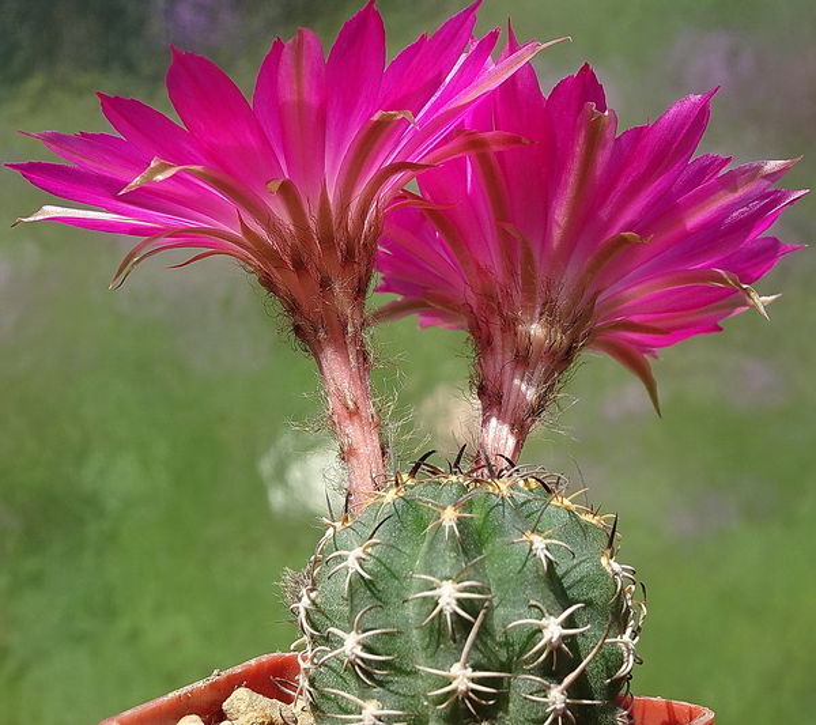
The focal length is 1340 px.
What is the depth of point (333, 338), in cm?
17.8
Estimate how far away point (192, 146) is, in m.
0.167
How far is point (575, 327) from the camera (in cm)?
18.2
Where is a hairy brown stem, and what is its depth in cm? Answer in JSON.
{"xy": [351, 410], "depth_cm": 17.6}
